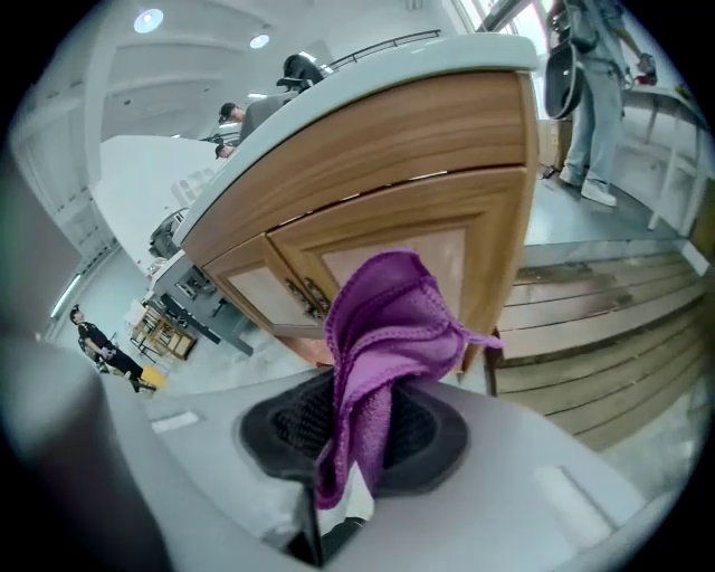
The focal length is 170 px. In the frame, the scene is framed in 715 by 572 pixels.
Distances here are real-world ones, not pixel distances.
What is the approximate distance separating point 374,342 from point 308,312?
0.784ft

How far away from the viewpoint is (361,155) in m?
0.128

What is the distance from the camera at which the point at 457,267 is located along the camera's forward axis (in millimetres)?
190

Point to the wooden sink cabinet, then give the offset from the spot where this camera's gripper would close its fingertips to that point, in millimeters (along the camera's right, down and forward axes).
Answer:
[369, 169], offset (16, -158, 29)

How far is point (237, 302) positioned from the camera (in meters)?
0.384

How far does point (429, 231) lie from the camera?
16.7 cm

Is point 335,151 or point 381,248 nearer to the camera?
point 335,151

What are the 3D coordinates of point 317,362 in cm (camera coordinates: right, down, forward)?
(-17.9, 33.5, 67.6)

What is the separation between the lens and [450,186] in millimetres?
128

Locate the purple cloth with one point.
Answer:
(391, 325)

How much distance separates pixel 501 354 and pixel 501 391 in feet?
0.426

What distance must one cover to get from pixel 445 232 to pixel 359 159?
11.2 cm

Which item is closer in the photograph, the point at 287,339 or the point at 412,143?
the point at 412,143

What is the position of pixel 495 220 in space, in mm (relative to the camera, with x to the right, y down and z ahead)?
(135, -64, 135)

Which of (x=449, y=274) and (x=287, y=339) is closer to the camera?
(x=449, y=274)

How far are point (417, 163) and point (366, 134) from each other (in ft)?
0.162

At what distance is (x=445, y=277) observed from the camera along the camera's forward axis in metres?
0.205

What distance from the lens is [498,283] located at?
183mm

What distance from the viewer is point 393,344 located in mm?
90
